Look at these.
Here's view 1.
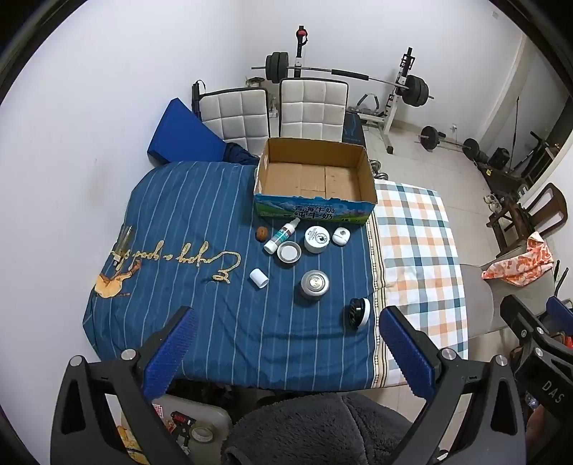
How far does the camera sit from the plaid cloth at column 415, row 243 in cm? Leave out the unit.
63.5
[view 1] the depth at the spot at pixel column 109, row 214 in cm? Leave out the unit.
52.8
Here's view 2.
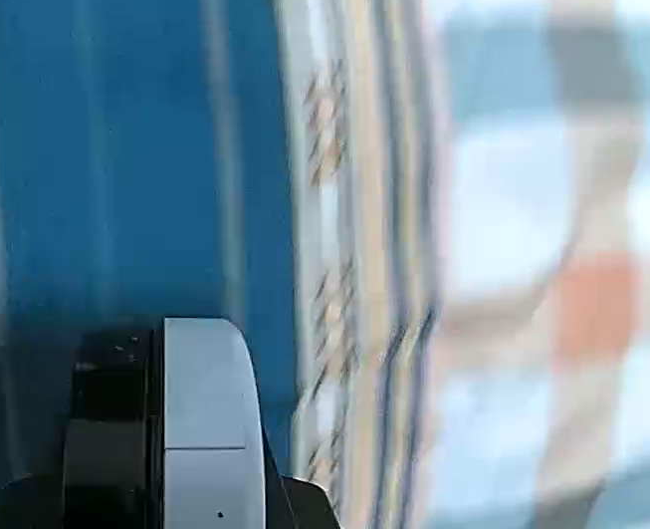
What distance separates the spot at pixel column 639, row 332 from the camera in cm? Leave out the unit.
19.7
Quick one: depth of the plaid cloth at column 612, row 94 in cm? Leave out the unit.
18.7
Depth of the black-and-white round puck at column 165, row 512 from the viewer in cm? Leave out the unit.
7.4
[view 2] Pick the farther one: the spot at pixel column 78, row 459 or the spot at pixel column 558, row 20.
spot at pixel column 558, row 20
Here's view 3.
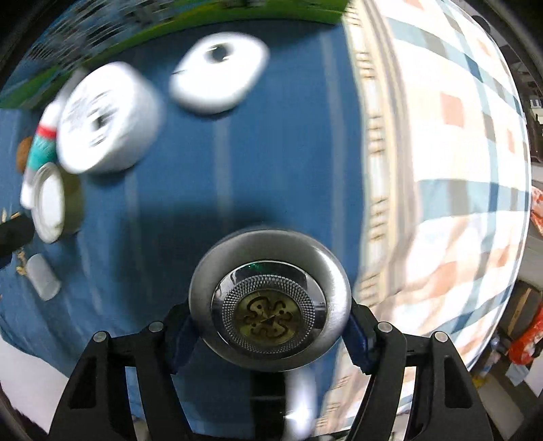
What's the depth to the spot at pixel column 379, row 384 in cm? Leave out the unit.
4.1
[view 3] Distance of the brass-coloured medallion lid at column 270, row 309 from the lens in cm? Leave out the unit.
7.5
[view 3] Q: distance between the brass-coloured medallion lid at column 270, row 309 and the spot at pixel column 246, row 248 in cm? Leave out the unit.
2.5
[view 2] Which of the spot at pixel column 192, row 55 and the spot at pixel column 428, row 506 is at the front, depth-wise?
spot at pixel column 192, row 55
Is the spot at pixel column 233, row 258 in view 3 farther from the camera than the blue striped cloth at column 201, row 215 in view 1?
no
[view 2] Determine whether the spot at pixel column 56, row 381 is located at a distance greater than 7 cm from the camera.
yes
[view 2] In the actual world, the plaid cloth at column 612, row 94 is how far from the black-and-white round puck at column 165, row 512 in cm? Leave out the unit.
18.9
